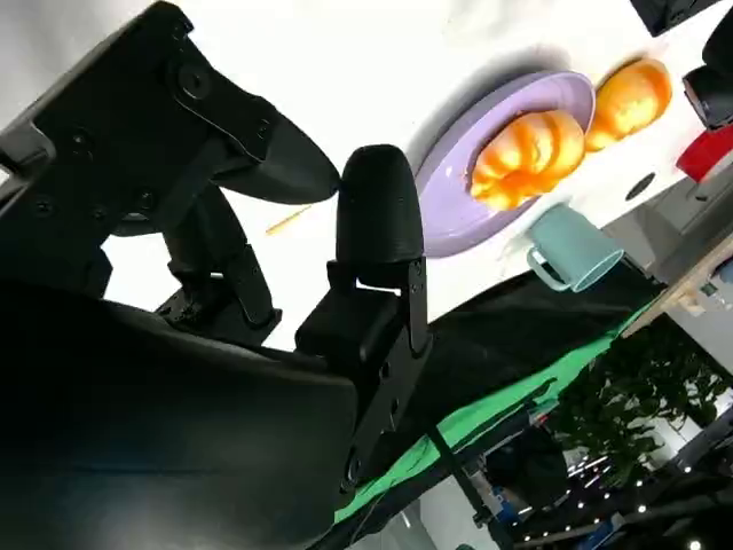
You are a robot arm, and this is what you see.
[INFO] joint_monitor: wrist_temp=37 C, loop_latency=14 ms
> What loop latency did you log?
14 ms
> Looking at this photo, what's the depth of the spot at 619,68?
39.5 cm.
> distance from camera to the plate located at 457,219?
43.0 cm.
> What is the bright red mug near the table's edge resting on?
The mug is actually a light blue-green, and it's resting on the white table.
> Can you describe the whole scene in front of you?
My black gripper is over a white table, where a purple oval plate holds a piece of bread and another piece lies just beyond it. A light blue-green mug stands near the edge of the table. In the background there are green and black material, a leafy plant and some small bright lights.
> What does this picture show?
It shows a black robot gripper above a white table with bread, a purple plate and a blue-green mug.
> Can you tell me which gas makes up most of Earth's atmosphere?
Nitrogen
